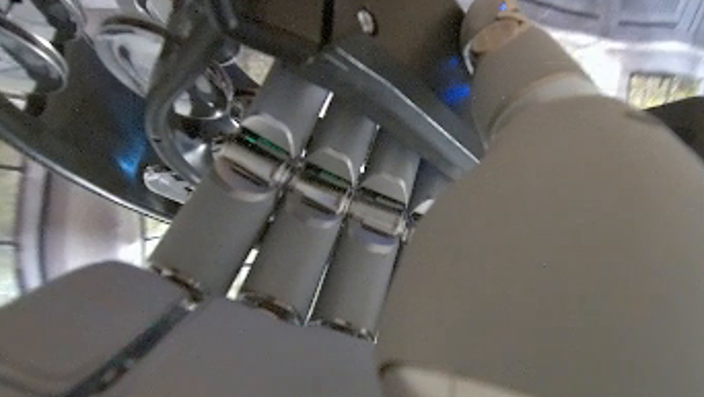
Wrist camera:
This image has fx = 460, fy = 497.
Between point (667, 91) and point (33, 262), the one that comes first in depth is point (33, 262).
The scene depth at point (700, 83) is 74 cm.
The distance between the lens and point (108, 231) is 51 cm.
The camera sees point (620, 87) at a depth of 69 cm.
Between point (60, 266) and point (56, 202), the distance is 6 cm.
